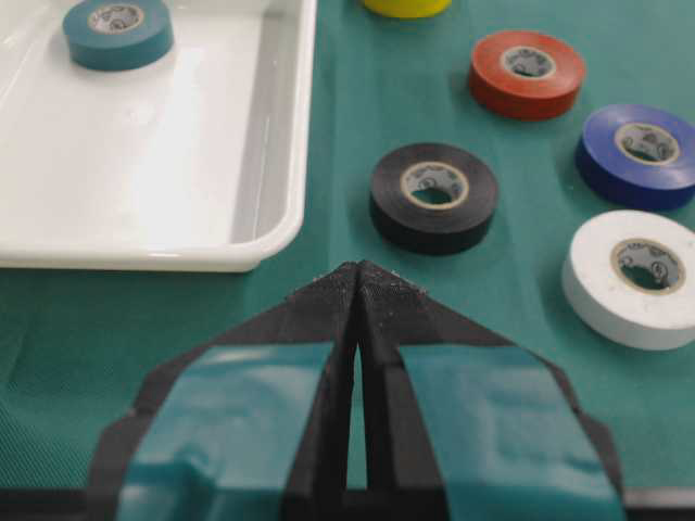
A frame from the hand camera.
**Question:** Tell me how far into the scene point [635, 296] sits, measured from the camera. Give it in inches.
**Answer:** 12.9 in

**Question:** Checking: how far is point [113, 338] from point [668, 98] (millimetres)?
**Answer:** 381 mm

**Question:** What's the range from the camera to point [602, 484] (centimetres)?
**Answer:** 6.7 cm

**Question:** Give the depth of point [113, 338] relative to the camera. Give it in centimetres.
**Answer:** 32.6 cm

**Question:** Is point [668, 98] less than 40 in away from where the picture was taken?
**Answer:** yes

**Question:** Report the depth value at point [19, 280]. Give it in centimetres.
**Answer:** 34.6 cm

